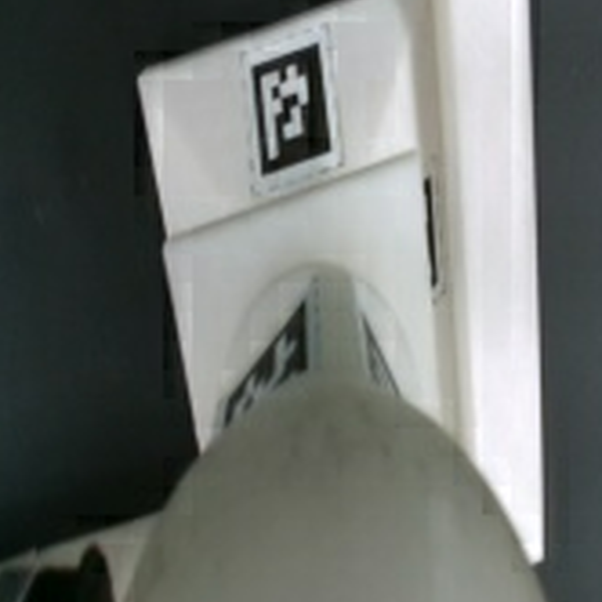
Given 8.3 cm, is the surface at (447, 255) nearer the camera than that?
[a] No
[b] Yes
[a]

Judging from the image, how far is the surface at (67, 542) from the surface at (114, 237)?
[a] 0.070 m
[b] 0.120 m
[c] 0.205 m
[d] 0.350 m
[a]

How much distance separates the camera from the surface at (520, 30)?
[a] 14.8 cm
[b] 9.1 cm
[a]

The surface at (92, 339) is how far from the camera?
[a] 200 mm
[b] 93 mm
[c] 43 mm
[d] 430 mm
[a]

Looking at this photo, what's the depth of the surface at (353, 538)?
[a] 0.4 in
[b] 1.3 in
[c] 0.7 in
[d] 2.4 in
[d]

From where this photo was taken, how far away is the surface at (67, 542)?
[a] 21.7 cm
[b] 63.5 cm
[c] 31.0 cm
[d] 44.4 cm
[a]

